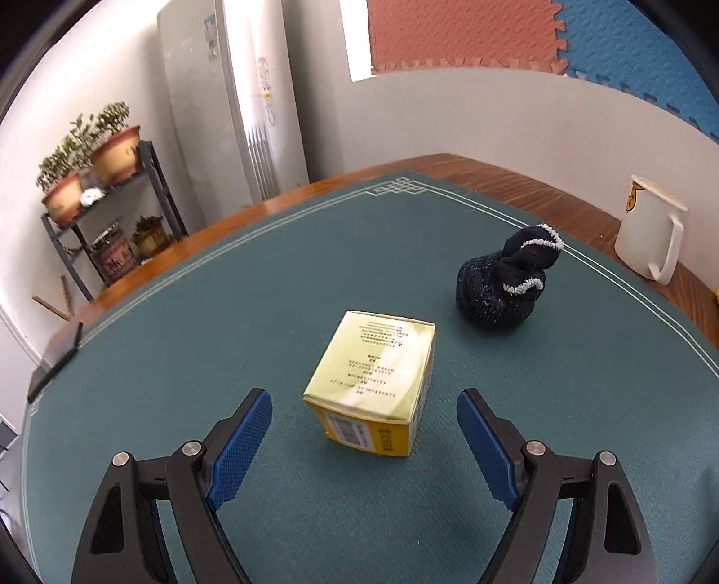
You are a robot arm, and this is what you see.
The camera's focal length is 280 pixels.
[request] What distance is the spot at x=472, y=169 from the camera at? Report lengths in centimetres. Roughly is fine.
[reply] The spot at x=472, y=169 sits about 44 centimetres away.
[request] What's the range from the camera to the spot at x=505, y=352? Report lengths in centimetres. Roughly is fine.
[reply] 16 centimetres.
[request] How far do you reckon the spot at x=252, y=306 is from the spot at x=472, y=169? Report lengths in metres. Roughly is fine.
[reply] They're about 0.46 metres apart.
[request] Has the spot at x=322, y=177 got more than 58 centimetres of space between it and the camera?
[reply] yes
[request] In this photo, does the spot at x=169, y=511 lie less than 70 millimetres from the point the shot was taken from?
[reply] no
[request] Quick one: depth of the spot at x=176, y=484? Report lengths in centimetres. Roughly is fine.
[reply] Estimated at 5 centimetres.
